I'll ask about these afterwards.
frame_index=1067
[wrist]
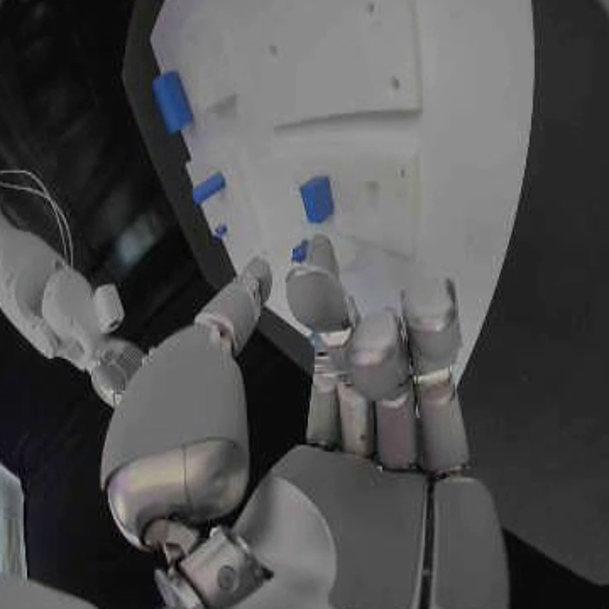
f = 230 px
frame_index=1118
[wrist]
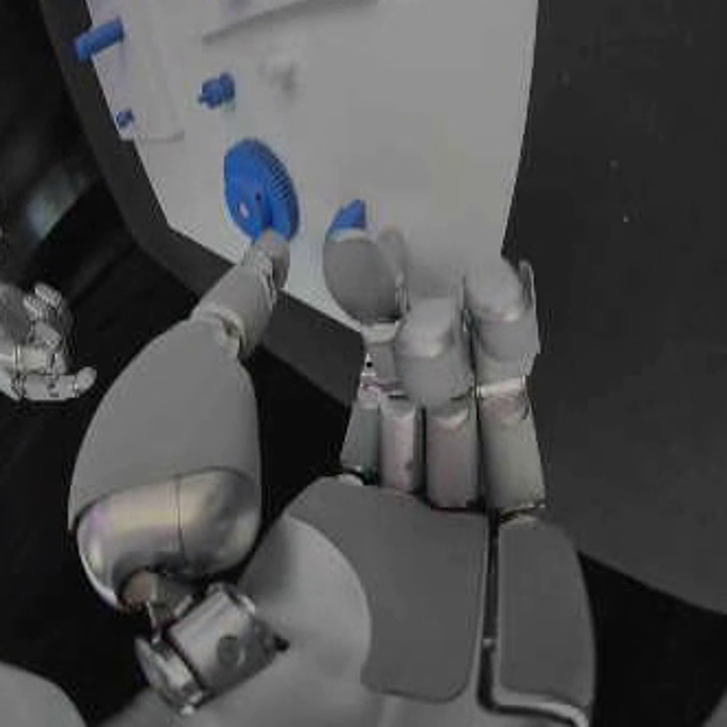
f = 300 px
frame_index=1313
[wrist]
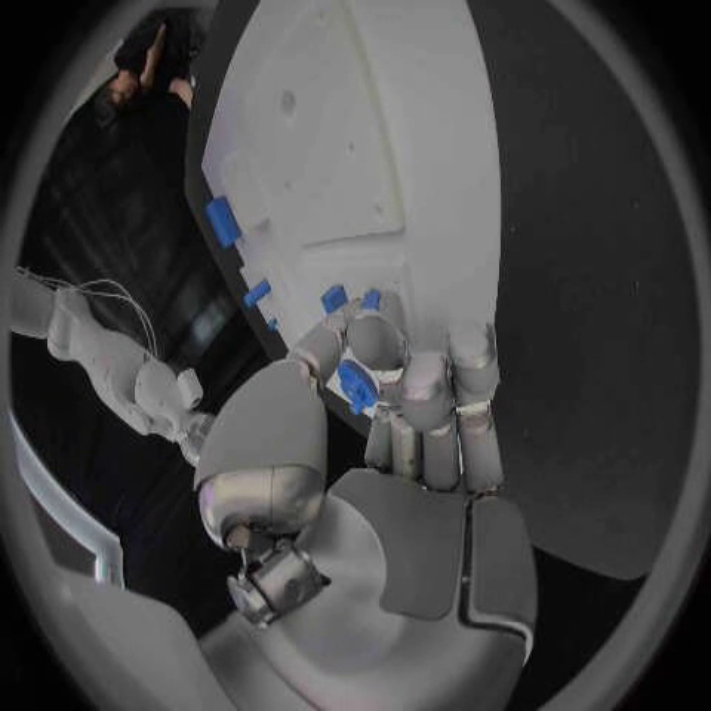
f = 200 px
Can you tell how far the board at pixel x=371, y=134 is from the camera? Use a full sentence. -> The board at pixel x=371, y=134 has a depth from the camera of 7.5 cm.
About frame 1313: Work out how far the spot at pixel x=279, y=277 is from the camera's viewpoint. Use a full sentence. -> Looking through the camera, the spot at pixel x=279, y=277 is about 23.2 cm away.
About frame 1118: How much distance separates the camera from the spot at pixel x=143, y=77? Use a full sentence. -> The estimated depth of the spot at pixel x=143, y=77 from the camera is 14.3 cm.
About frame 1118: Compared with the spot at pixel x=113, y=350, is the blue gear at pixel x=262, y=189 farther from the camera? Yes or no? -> No
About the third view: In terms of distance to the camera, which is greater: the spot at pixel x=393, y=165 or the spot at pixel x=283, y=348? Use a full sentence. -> Of the two, the spot at pixel x=393, y=165 and the spot at pixel x=283, y=348, the farther is the spot at pixel x=283, y=348.
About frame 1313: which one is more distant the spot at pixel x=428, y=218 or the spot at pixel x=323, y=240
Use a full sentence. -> Of the spot at pixel x=428, y=218 and the spot at pixel x=323, y=240, the one with the larger depth is the spot at pixel x=323, y=240.
